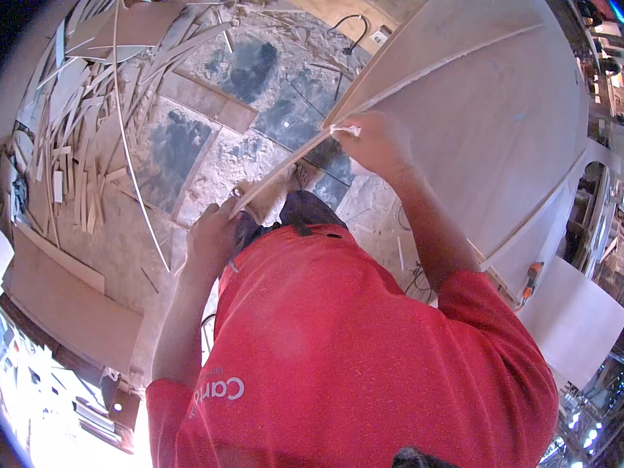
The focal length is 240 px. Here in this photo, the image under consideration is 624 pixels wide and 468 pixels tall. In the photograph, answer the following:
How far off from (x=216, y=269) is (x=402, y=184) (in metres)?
0.31

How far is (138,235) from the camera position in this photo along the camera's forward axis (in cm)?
112.0

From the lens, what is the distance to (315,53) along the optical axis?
3.653 feet

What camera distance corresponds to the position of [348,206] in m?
1.42

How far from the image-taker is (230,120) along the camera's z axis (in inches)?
43.54

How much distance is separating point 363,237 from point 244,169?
0.86 m

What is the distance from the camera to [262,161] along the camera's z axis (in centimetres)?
123.8

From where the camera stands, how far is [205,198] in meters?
1.21

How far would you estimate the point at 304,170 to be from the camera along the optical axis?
1286 millimetres

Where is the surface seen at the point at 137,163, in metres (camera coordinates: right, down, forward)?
(-0.951, -0.388, 1.004)

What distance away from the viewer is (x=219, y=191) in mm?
1230

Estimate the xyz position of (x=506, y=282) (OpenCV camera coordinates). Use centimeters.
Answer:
(84.4, 20.4, 77.5)

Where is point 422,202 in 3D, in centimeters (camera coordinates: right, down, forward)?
(16.3, -4.7, 32.6)

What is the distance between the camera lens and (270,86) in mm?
1108
